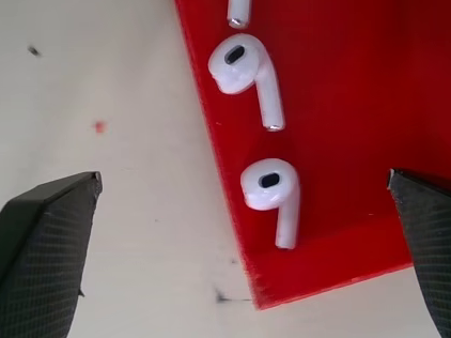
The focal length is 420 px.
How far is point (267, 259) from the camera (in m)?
0.14
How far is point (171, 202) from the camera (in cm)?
14.6
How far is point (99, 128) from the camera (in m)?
0.14
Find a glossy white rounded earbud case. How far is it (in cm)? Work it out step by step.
Position in the image: (239, 63)
Edge pixels: (227, 39), (272, 130)
Apparent size = √((272 - 227)² + (130 - 39)²) = 102 px
Physical size ≈ 3.2 cm
Distance from the camera = focal length × physical size / apparent size = 420 × 3.2 / 102 = 13.2 cm
